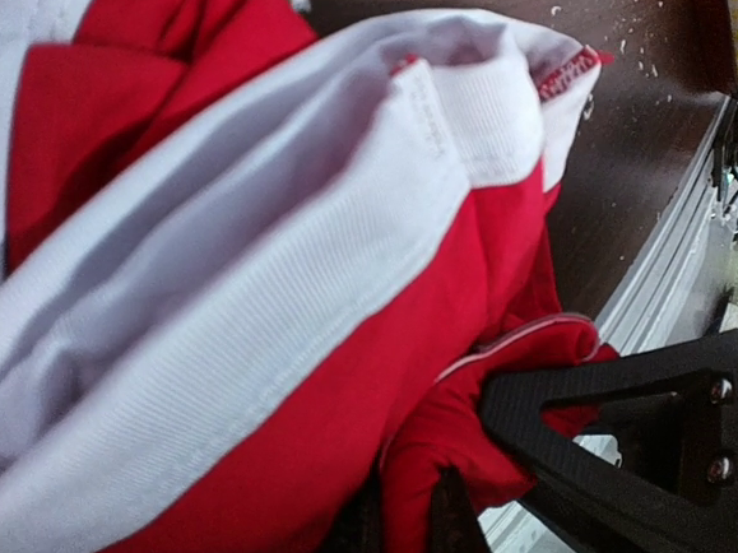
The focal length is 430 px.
the underwear seen at (302, 331) position wrt fingertips: left 1 centimetre, up 6 centimetres and back 2 centimetres
